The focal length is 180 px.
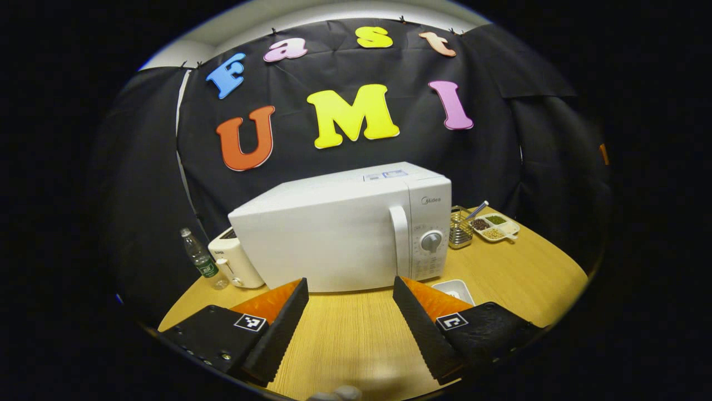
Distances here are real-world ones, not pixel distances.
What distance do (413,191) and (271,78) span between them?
2.777ft

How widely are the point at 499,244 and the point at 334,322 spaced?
1.499 feet

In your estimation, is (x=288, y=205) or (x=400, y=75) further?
(x=400, y=75)

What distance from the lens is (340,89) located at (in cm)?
61.8

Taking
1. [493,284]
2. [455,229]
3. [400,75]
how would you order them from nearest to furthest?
1. [493,284]
2. [455,229]
3. [400,75]

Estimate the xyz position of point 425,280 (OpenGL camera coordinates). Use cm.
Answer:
(15.0, -18.6, -31.7)

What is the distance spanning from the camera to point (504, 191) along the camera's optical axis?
0.705 metres

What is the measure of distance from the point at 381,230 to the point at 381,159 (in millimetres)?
517

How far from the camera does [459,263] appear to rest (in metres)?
0.341

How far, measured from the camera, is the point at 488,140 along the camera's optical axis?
0.639m

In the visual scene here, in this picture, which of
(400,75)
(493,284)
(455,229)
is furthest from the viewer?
(400,75)

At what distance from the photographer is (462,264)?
335 mm

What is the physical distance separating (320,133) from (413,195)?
1.847 ft

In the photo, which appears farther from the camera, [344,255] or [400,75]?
[400,75]

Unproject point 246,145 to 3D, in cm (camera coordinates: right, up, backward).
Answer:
(-46.6, 28.3, -62.8)

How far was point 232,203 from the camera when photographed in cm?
67.3

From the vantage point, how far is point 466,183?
0.713 m

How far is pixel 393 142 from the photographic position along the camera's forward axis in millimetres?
699

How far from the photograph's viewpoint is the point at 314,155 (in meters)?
0.681

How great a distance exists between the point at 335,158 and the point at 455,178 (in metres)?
0.546

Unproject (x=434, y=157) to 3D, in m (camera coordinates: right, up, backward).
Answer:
(0.349, 0.225, -0.695)

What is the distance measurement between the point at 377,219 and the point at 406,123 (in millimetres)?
621
